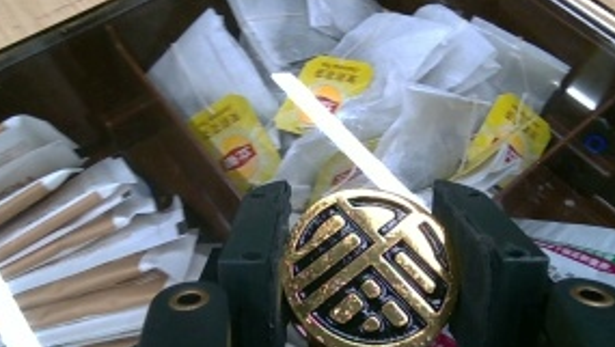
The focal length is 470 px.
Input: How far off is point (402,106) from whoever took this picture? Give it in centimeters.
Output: about 14.5 cm
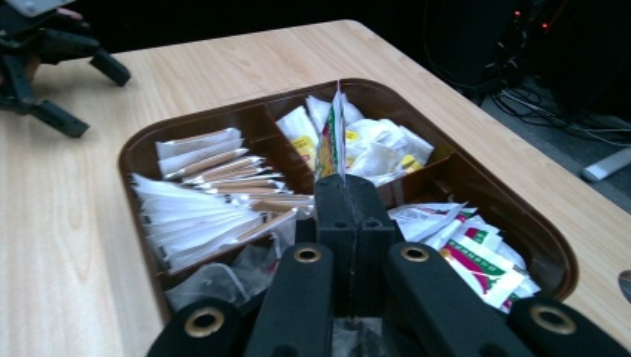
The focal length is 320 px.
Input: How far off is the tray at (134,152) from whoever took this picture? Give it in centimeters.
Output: about 24.1 cm
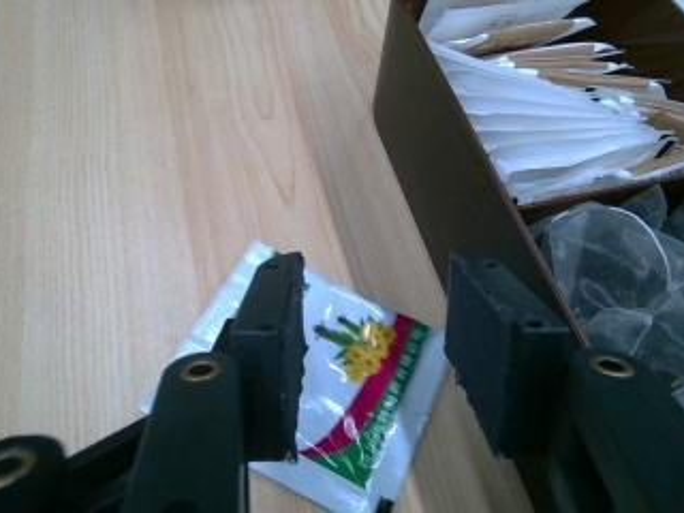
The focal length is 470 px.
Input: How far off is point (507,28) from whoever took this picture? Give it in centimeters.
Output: about 19.7 cm
